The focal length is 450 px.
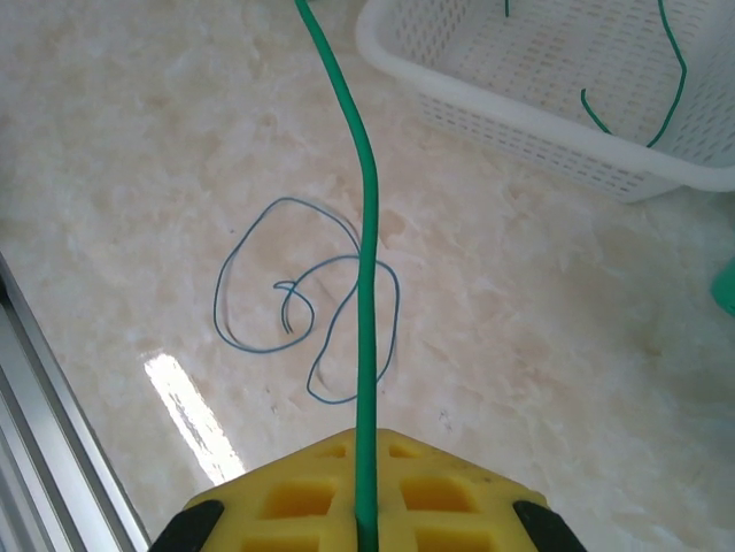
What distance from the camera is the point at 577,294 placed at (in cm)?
33.4

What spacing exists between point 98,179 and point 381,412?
33.0 centimetres

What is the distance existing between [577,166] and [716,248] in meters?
0.13

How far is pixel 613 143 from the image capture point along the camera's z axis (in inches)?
9.92

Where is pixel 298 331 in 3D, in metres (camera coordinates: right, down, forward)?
(-0.054, 0.039, 0.348)

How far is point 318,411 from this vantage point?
32.9cm

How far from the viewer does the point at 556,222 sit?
35.2 centimetres

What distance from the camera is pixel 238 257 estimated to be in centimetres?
37.3

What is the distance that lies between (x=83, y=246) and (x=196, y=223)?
4.10 inches

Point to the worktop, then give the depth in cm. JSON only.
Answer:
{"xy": [138, 138], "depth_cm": 42.1}

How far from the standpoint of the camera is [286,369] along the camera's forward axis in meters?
0.34

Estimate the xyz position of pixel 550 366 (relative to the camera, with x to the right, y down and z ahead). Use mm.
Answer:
(130, 61, 321)

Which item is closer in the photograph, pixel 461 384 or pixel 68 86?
pixel 461 384

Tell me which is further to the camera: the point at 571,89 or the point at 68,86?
the point at 68,86

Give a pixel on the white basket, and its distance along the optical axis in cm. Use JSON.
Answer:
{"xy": [517, 115], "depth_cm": 26.4}

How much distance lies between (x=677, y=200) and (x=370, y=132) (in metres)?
0.25

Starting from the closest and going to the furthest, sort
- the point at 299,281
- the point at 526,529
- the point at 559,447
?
the point at 526,529 → the point at 559,447 → the point at 299,281

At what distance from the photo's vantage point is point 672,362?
31.2 cm

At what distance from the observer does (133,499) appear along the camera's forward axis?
1.061ft
